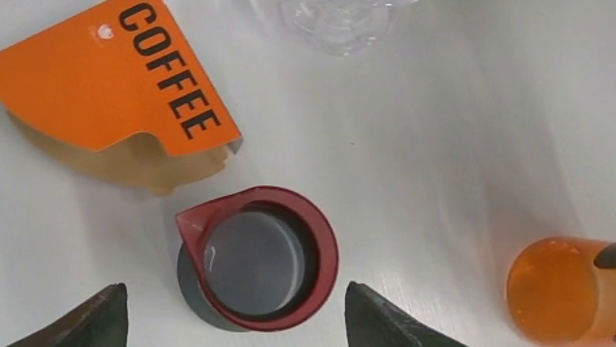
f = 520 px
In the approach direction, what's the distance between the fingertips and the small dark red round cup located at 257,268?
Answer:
13.5 cm
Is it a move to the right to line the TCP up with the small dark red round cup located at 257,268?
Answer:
yes
